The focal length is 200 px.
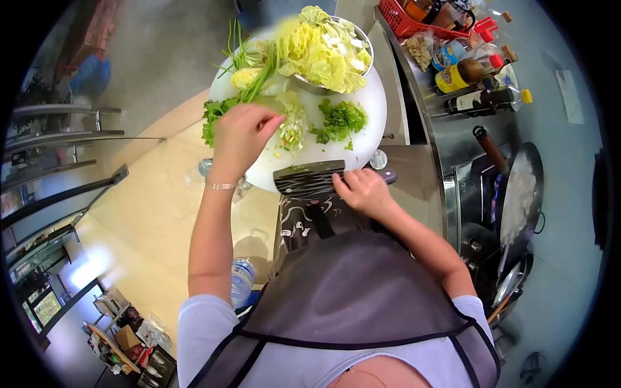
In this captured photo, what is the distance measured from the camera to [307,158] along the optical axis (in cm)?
43.2

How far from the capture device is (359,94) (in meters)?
0.40

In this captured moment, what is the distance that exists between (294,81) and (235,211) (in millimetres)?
990

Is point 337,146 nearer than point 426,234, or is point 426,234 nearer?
point 426,234

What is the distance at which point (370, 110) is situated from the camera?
40.6cm

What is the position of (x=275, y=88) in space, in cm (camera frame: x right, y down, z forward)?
(-5.7, -22.1, 35.0)

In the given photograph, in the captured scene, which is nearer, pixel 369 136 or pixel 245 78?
pixel 245 78

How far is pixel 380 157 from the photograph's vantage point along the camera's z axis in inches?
18.54

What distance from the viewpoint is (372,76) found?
1.249 feet

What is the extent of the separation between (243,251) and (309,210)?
102.1cm

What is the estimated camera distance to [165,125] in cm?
105.8

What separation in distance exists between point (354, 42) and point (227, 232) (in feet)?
1.36

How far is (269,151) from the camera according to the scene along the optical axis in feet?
1.39

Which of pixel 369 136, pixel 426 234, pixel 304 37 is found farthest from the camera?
pixel 369 136

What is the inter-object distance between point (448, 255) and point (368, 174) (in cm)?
22.1

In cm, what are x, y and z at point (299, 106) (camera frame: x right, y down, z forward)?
(-1.1, -19.8, 39.4)

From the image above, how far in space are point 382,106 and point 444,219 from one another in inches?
15.71

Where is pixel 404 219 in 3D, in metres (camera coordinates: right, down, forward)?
(0.185, 0.037, 0.334)

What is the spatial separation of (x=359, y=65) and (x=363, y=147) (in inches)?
7.52

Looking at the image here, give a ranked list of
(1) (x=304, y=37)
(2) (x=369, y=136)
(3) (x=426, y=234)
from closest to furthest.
(1) (x=304, y=37) → (3) (x=426, y=234) → (2) (x=369, y=136)

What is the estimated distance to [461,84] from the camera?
0.31m

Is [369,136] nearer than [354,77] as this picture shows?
No

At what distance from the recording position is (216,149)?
0.777 feet
